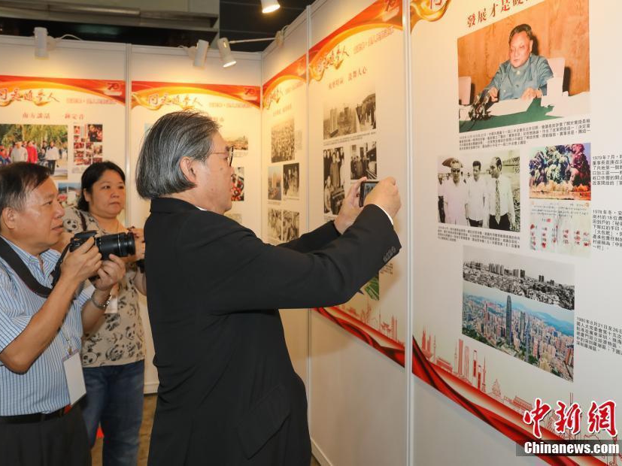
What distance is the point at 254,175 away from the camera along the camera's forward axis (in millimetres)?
5068

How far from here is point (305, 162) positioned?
12.1 feet

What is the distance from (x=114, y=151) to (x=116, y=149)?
23 millimetres

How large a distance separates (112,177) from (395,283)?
5.08 ft

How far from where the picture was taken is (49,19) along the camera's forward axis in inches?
168

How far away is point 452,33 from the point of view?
2022mm

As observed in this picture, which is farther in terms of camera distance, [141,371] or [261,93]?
[261,93]

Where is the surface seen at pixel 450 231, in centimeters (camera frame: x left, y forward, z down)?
(-51, 208, -1)

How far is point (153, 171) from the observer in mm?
1471

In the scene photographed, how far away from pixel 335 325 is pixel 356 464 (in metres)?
0.76

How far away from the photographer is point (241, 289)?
50.3 inches

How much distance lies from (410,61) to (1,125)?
3.64 meters

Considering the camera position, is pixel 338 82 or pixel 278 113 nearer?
pixel 338 82

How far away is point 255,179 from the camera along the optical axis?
200 inches

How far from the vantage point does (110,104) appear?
4752mm

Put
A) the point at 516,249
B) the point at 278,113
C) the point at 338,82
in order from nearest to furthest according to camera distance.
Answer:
the point at 516,249 → the point at 338,82 → the point at 278,113

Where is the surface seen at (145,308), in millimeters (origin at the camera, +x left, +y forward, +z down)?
(1417, 4799, 647)

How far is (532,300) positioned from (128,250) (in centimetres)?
137

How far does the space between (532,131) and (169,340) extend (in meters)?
1.17

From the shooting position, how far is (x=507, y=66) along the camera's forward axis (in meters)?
1.73

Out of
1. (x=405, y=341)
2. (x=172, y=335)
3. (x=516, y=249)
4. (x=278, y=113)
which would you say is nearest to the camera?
(x=172, y=335)

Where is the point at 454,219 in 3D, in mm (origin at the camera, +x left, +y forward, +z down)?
(-521, 2048, -51)

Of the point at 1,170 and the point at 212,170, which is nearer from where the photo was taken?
the point at 212,170
